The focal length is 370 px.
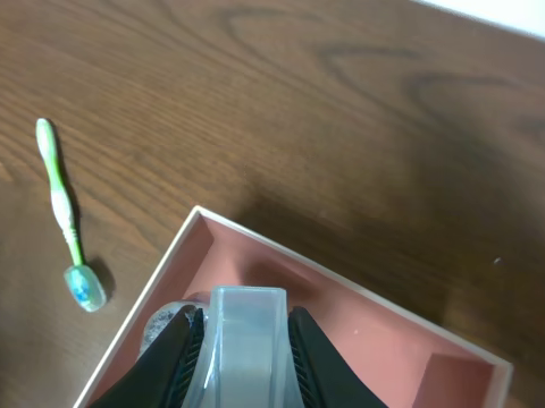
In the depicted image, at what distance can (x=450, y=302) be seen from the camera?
0.980 ft

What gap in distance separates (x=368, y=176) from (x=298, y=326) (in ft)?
0.871

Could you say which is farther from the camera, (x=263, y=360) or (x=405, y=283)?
(x=405, y=283)

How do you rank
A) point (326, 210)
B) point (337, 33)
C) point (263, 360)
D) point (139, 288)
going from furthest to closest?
1. point (337, 33)
2. point (326, 210)
3. point (139, 288)
4. point (263, 360)

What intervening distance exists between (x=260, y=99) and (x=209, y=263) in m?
0.162

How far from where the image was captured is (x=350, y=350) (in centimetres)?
28.3

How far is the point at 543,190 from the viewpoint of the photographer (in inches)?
13.02

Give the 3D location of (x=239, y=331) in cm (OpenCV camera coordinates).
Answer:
(-0.8, 3.0, 8.5)

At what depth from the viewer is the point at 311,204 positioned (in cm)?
31.9

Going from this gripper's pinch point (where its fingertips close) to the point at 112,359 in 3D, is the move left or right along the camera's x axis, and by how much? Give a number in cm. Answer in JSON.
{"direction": "left", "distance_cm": 7.7}

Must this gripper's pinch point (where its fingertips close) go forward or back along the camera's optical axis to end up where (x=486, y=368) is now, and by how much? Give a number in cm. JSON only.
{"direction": "forward", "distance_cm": 11.4}

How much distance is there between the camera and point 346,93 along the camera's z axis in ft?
1.163

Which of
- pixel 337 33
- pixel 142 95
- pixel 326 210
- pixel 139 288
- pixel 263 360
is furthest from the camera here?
pixel 337 33

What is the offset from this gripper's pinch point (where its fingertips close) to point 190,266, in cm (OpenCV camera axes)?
(-5.1, 1.1, 16.5)

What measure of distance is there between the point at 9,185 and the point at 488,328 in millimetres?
419

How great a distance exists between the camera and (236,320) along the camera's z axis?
0.087m

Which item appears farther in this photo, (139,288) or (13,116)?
(13,116)

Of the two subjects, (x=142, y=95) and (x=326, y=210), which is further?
(x=142, y=95)

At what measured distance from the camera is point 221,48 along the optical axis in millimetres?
367

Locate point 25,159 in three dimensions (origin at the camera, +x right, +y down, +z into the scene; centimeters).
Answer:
(-23.0, -4.2, 32.3)

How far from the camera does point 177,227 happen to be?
1.012ft

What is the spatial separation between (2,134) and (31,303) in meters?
0.167

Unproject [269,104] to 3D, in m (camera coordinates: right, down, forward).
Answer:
(-0.003, -0.094, 0.349)

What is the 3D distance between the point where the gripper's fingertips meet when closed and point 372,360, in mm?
220

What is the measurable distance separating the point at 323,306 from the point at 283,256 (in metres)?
0.086

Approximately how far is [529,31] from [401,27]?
12.1 centimetres

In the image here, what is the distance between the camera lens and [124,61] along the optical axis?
0.359m
